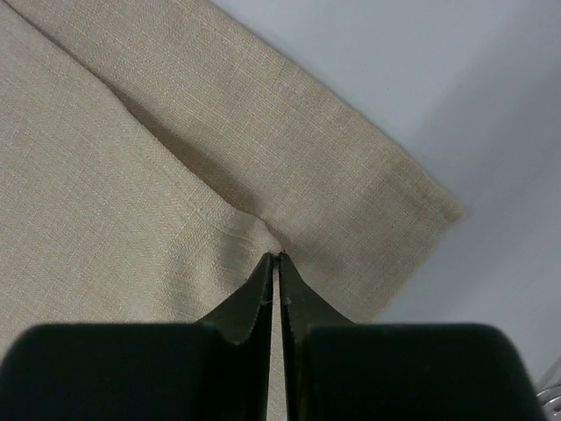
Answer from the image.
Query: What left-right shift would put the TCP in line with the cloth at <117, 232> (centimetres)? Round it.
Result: left by 7
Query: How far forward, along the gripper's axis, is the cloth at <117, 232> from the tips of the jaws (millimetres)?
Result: 16
